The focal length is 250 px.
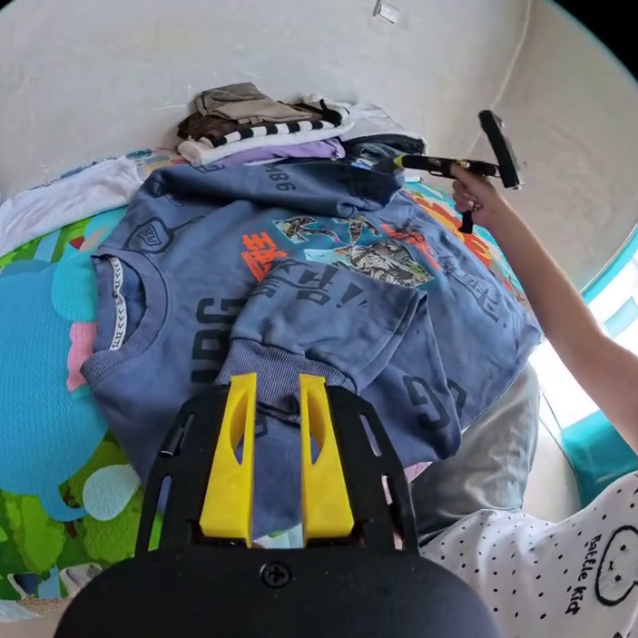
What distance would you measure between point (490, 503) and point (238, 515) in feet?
1.774

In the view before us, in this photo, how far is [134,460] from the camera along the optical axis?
14.1cm

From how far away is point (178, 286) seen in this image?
0.896 ft

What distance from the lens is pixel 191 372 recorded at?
21.1cm

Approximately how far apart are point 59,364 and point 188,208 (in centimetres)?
33.7

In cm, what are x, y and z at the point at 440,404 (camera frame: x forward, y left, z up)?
(24.2, -13.0, -8.2)

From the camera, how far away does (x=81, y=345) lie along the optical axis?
7.63 inches

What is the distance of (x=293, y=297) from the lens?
0.932 ft

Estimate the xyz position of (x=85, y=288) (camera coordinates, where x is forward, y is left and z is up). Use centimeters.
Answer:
(24.3, 29.4, 5.8)

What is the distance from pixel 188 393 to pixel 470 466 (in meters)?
0.522

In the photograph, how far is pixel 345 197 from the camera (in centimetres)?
52.2

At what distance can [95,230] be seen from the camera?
32.2 centimetres

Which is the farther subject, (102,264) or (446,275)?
(446,275)

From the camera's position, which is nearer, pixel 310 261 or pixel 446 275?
pixel 310 261

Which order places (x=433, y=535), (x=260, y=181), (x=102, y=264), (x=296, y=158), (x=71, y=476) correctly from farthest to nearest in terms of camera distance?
(x=296, y=158), (x=260, y=181), (x=433, y=535), (x=102, y=264), (x=71, y=476)

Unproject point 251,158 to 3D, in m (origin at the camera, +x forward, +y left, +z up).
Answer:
(0.544, 0.143, 0.390)

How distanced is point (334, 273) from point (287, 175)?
285 mm

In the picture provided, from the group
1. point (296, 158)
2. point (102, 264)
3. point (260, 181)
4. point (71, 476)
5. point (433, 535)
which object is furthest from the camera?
point (296, 158)

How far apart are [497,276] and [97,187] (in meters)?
0.942

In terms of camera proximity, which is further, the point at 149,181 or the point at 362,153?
the point at 362,153

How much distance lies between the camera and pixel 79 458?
0.129 metres

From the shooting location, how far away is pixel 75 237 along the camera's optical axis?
30.2 centimetres

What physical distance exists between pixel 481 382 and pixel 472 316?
12.3 cm
